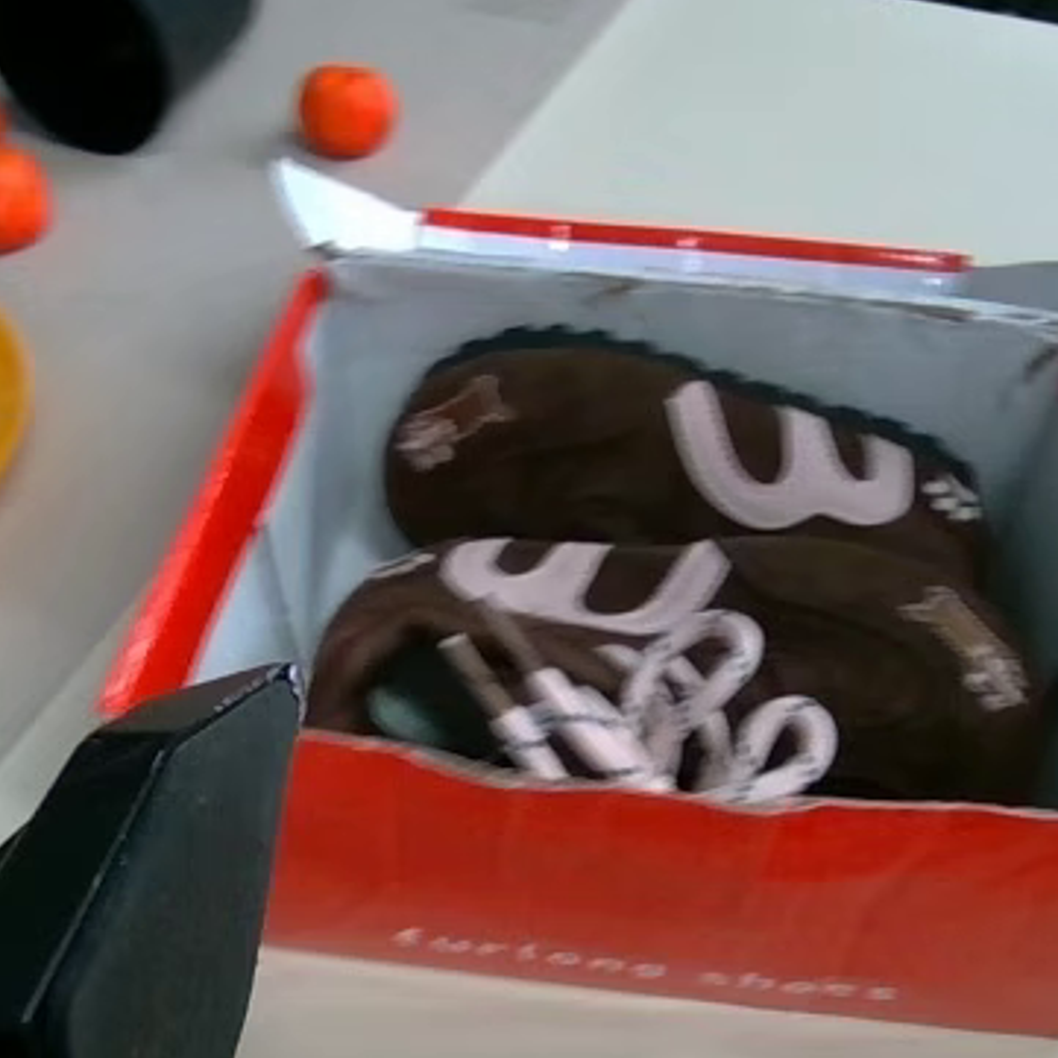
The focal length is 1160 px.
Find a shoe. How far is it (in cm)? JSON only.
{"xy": [543, 435], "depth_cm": 28.2}
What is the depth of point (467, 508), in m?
0.291
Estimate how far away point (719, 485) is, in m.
0.278
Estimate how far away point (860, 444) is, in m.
0.285
